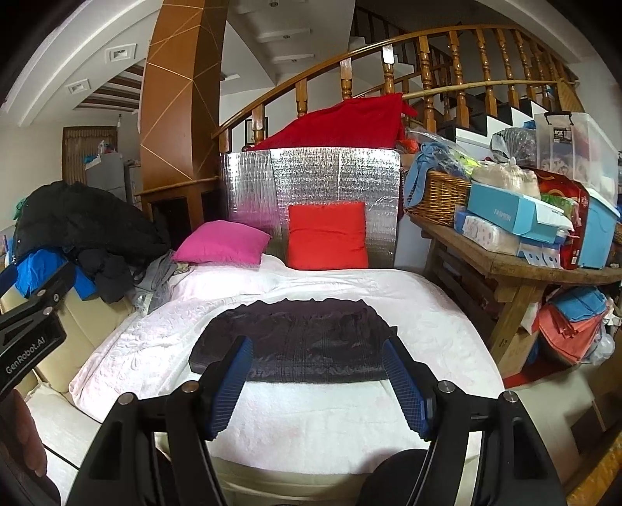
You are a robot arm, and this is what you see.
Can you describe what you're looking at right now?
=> Two black gripper arms with blue pads reach toward a dark garment on a white-covered surface, with cushions behind it, a cluttered wooden table to the right and a curved staircase in the background.
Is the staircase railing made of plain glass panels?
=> No, it has wooden balusters.
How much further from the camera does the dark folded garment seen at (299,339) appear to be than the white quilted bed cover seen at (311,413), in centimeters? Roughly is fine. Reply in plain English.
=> Along the optical axis, the dark folded garment seen at (299,339) lies beyond the white quilted bed cover seen at (311,413) by 13 cm.
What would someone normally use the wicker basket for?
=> Holding or carrying things.
